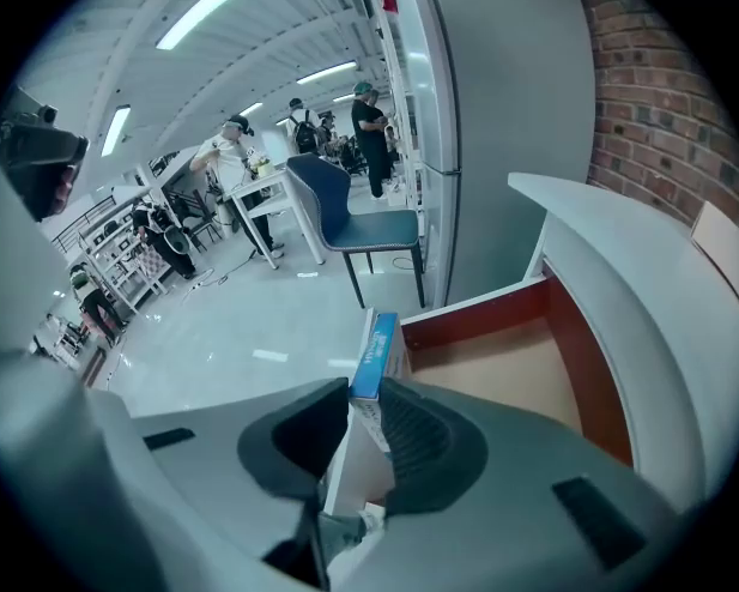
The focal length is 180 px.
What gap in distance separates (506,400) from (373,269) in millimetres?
1140

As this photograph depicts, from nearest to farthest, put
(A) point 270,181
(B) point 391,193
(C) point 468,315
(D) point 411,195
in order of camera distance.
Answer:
(C) point 468,315 → (A) point 270,181 → (D) point 411,195 → (B) point 391,193

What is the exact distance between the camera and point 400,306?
3.303 ft

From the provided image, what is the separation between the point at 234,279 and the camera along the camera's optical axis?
1.629 meters

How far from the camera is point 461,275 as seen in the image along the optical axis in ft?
2.176

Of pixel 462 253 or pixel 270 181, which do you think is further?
pixel 270 181

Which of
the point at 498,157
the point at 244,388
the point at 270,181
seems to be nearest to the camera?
the point at 498,157

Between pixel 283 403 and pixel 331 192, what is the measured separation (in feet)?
3.025

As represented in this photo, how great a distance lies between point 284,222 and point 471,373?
301.8cm

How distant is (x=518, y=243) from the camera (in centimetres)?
53.0

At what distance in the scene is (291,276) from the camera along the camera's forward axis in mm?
1433

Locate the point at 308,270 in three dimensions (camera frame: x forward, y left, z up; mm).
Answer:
(1448, 509, 214)

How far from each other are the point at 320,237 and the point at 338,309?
1.586ft

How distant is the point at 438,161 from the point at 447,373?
53.2 cm

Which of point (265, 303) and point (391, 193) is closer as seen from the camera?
point (265, 303)

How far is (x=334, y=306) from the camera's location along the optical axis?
1104 mm

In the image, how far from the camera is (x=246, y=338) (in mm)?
1045

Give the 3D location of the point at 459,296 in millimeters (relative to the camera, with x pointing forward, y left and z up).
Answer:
(745, -393, -4)

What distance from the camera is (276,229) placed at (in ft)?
7.875

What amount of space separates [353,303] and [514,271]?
841mm

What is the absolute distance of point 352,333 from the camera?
3.091ft

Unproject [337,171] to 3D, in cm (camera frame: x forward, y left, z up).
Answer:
(82.0, 16.6, 64.6)

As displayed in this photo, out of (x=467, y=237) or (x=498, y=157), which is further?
(x=467, y=237)
